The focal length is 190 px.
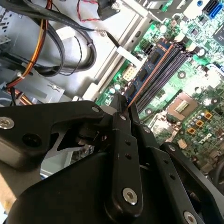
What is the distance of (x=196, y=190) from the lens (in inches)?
3.64

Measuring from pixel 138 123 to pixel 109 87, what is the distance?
15.3 cm

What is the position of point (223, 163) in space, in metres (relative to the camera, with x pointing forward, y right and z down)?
(0.289, 0.177, 0.082)

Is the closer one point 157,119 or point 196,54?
point 196,54

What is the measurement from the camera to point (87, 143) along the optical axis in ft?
0.352

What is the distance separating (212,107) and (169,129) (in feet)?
0.251

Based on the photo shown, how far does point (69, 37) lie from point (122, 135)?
199mm

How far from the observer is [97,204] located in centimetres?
6.2

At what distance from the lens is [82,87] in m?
0.293

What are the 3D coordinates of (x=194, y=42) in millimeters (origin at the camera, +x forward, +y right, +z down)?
(244, 111, -94)

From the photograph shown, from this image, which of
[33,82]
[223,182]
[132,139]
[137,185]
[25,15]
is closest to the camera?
[137,185]

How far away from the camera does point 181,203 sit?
68 millimetres

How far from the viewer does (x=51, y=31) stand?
0.713 ft

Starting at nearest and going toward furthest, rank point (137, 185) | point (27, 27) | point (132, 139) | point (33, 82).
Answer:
point (137, 185) → point (132, 139) → point (33, 82) → point (27, 27)

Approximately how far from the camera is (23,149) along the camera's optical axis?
0.063m

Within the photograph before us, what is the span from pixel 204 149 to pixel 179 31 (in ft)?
0.730

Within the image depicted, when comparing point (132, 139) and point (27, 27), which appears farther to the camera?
point (27, 27)

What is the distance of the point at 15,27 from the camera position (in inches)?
9.73

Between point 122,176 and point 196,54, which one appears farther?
point 196,54

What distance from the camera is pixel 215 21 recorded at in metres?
0.232

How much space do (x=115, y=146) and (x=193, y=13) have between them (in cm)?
8.6

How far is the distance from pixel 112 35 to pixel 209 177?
10.72 inches

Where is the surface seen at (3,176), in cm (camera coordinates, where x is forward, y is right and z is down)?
(6.1, -3.6, 2.1)
